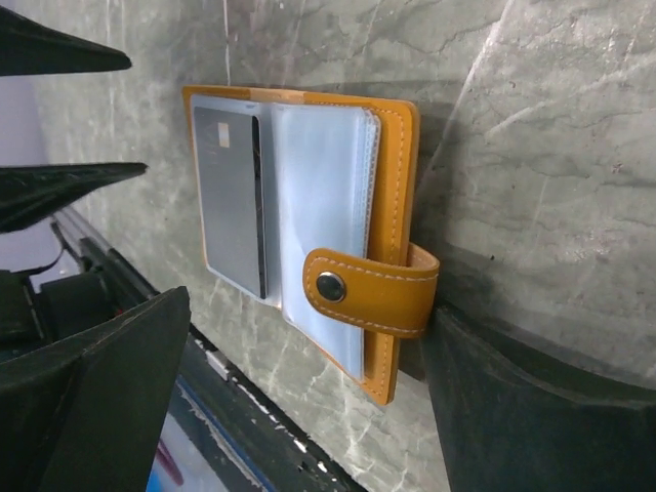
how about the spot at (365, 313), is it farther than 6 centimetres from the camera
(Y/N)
Y.
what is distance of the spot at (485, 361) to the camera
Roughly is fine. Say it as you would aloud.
Nine centimetres.
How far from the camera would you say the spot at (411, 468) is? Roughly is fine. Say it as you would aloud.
Eighteen centimetres.
